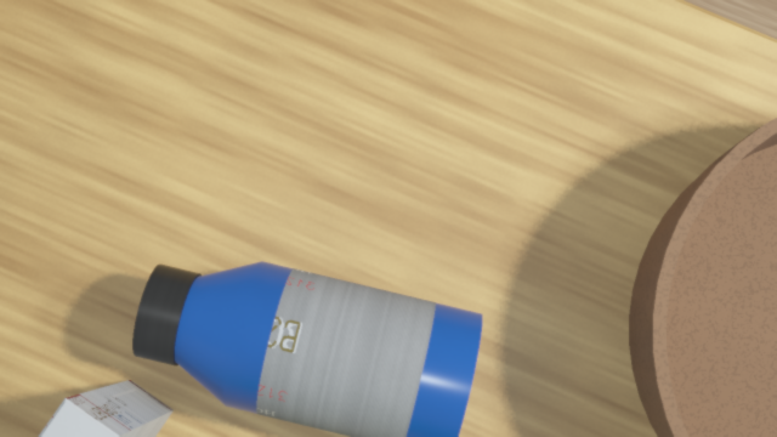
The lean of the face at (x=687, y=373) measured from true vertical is 90 deg.
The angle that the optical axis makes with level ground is 85 deg.
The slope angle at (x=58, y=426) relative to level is 1 deg.
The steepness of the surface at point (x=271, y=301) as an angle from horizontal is 31 deg.
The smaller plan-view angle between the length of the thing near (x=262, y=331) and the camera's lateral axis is 13 deg.
